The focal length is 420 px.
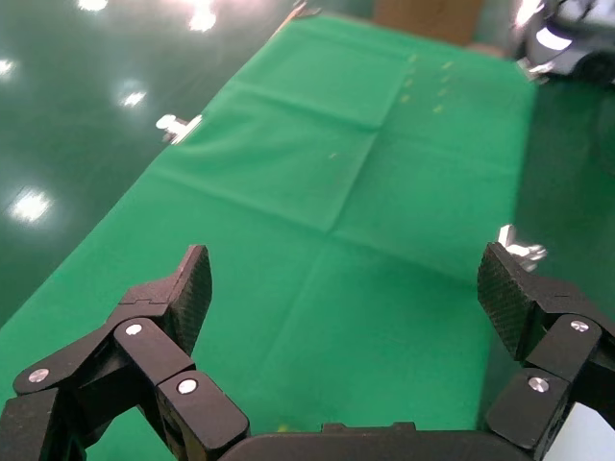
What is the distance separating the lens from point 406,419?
50.5 cm

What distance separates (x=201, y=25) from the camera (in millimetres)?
950

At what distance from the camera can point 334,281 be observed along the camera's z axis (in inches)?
23.76

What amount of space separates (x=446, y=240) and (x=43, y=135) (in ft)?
2.25

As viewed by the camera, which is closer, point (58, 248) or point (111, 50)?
point (58, 248)

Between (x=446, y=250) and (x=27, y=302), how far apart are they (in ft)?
1.94

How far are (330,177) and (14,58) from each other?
0.66 meters

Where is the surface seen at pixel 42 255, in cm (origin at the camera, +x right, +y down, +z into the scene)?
(-36.3, 3.5, 57.8)

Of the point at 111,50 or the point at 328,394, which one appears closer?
the point at 328,394

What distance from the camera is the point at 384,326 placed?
22.49 inches

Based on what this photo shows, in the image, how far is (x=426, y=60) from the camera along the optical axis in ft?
3.13

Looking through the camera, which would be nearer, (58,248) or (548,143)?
(58,248)

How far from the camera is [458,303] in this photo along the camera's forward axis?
59.9cm

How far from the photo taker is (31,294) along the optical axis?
0.55m

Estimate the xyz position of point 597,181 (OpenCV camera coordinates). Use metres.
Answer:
(0.575, -0.098, 0.810)

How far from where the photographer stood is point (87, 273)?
1.871 ft

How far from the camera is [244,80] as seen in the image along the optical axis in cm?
84.5

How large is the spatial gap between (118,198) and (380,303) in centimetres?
42.4

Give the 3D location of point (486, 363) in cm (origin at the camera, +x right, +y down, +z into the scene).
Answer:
(24.1, 17.9, 55.1)

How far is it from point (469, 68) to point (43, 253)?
91.8cm

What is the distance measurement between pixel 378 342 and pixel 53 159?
57.9cm
